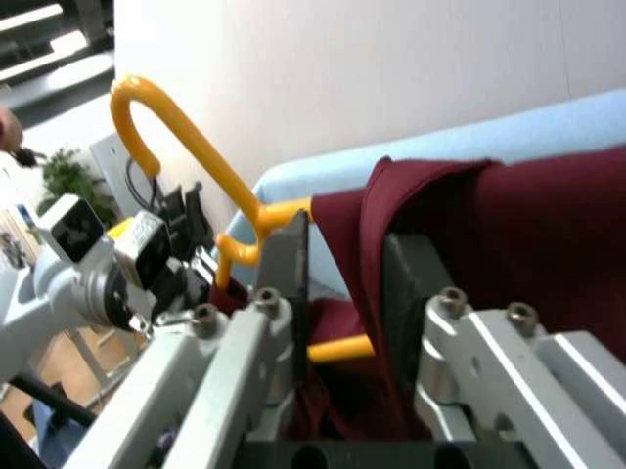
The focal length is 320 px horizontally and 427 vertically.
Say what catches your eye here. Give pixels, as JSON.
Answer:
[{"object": "garment", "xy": [489, 245]}]

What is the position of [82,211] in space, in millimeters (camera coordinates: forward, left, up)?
(341, 244, 19)

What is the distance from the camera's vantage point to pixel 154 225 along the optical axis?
0.955ft

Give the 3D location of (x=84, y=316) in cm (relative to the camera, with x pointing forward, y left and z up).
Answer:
(37.1, 26.4, -7.1)

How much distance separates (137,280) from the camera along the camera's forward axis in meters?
0.292

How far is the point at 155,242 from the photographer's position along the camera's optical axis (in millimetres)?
293

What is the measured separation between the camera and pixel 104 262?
1.135 feet

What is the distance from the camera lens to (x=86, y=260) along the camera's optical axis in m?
0.347

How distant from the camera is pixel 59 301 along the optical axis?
0.374 metres

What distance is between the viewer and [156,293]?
0.305 metres

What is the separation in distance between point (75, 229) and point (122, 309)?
0.081 metres

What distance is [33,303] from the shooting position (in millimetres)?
383
